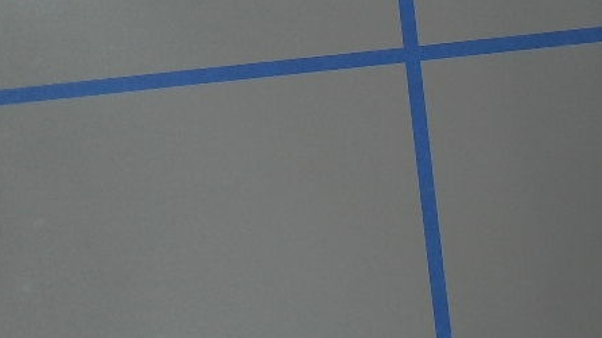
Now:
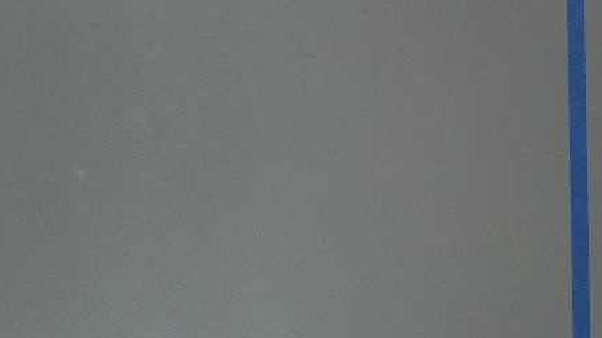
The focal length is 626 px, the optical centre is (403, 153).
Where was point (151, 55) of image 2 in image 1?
[34, 226]
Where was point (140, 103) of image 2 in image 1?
[26, 272]
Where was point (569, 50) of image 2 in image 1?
[420, 192]
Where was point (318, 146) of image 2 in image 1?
[199, 298]
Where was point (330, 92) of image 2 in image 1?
[208, 247]
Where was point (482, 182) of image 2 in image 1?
[355, 318]
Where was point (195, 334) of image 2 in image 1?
out of view
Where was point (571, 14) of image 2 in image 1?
[420, 160]
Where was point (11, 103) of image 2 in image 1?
out of view
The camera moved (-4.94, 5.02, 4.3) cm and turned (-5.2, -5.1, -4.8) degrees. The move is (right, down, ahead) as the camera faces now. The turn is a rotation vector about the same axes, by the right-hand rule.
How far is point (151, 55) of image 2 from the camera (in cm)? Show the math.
In image 1: (34, 226)
Lens distortion: small
Corrected for the turn = (34, 226) rotated by (5.2, 5.1, 4.8) degrees = (105, 140)
Parallax in y = 140 - 55 = 85 px
Pixels from centre = 140 - 153 = -13 px
Depth = (focal length * move down - pixels from centre * move ahead) / parallax = (626 * 5.02 - (-13) * 4.3) / 85 = (3142.52 - (-55.9)) / 85 = 3198.42 / 85 = 37.6 cm
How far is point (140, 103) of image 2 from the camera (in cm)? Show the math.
In image 1: (26, 272)
Lens distortion: small
Corrected for the turn = (26, 272) rotated by (5.2, 5.1, 4.8) degrees = (96, 182)
Parallax in y = 182 - 103 = 79 px
Pixels from centre = 182 - 153 = 29 px
Depth = (focal length * move down - pixels from centre * move ahead) / parallax = (626 * 5.02 - 29 * 4.3) / 79 = (3142.52 - 124.7) / 79 = 3017.82 / 79 = 38.2 cm
